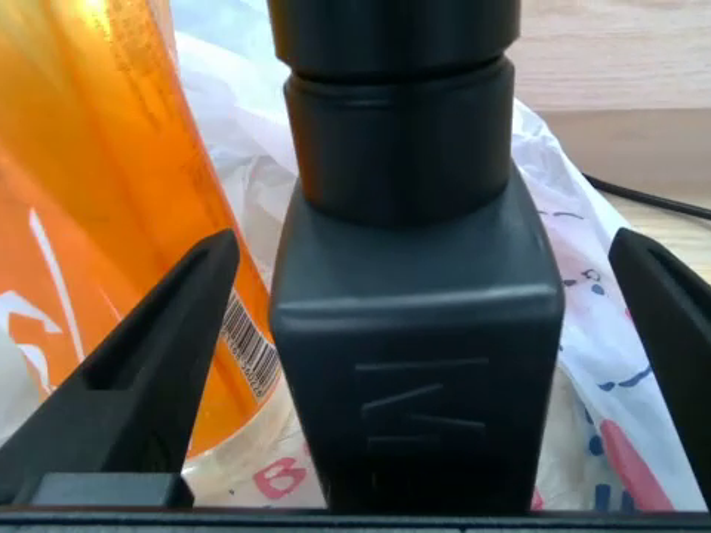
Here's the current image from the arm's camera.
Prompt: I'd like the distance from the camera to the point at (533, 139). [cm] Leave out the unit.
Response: 15.5

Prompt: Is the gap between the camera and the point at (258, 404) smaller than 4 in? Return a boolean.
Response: false

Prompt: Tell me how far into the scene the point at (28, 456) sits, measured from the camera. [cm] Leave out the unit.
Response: 6.7

